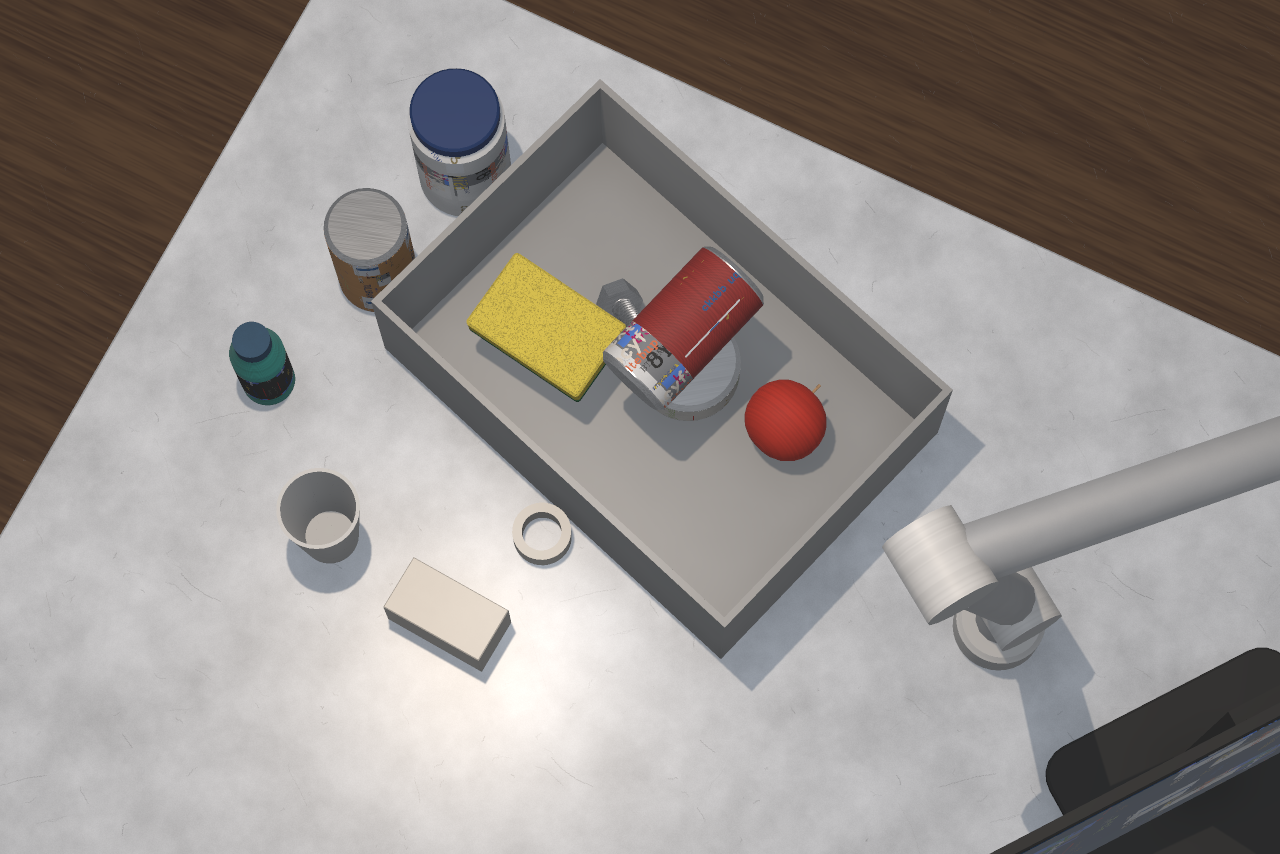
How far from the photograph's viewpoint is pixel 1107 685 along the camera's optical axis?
88.22 inches

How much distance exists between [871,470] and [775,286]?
0.711 feet

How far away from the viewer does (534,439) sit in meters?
2.297

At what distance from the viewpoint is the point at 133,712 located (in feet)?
7.341

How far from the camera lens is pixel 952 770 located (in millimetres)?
2222

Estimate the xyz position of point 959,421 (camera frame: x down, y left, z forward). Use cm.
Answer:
(-0.5, -26.2, 230.3)

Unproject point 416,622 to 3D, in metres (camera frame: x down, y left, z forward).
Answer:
(0.154, 0.176, 2.210)

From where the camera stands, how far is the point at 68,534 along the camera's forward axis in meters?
2.279

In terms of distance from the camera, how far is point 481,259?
7.665 ft

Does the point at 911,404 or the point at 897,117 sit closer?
the point at 911,404

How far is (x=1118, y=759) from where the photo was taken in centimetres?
221.4

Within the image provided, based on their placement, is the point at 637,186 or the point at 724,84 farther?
the point at 724,84

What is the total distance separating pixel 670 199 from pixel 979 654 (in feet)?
1.511

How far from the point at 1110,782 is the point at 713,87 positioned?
46.73 inches

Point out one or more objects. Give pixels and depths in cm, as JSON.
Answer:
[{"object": "bottle", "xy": [261, 364], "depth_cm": 222.6}, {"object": "box", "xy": [447, 614], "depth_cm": 221.2}]

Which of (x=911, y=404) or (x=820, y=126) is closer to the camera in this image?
(x=911, y=404)

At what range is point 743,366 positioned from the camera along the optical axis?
2.313 m

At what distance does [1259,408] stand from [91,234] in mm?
1387
